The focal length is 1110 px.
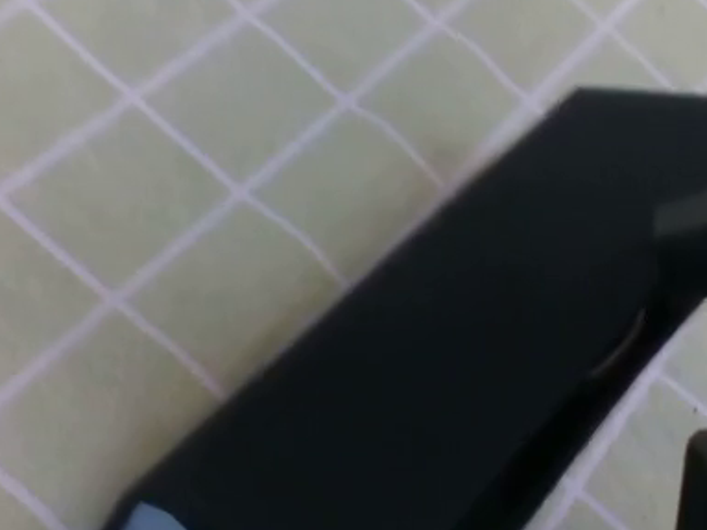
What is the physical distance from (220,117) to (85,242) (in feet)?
0.177

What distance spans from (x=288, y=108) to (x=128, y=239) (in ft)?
0.208

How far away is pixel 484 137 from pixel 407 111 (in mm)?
25

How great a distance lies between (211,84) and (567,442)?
0.438 ft

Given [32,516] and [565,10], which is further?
[565,10]

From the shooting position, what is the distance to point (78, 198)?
273 mm

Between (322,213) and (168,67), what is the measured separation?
5.7cm

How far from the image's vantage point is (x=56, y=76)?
286 millimetres

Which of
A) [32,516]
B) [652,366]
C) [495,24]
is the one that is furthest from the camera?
[495,24]

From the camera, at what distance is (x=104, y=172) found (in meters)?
0.278

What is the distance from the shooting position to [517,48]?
348mm

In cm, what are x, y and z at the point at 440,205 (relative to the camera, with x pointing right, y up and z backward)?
(2.4, 1.6, -30.9)

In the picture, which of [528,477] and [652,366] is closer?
[528,477]

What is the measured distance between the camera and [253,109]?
0.995 feet

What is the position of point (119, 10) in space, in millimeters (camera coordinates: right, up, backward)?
(-63, 69, -303)

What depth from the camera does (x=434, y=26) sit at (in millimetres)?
341

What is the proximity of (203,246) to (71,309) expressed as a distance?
0.037m

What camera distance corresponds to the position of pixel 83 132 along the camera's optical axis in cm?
28.2

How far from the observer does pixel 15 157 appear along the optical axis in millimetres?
272

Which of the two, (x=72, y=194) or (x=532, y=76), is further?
(x=532, y=76)

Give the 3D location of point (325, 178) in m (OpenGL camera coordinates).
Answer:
(-0.007, 0.023, -0.300)

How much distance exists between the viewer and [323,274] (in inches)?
11.23

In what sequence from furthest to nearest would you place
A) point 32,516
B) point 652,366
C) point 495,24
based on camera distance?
point 495,24 > point 652,366 > point 32,516
